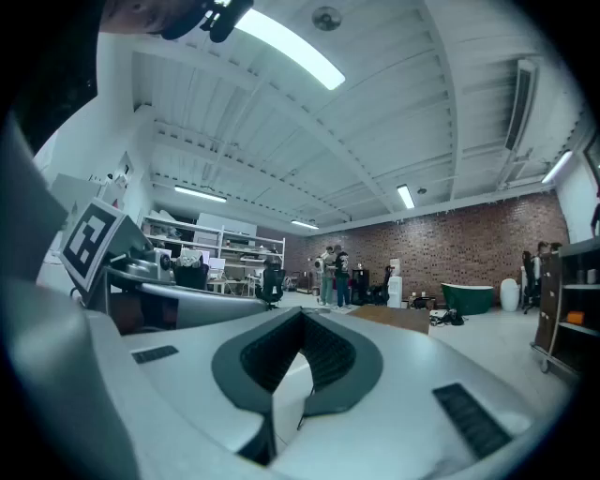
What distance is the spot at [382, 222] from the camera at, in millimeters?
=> 3981
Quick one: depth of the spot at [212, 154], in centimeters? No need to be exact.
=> 199
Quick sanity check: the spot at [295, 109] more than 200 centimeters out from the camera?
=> No.
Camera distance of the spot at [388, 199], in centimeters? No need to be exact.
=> 337
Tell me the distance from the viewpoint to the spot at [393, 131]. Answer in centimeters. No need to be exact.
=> 151
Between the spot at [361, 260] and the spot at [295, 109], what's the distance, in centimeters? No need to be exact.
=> 422
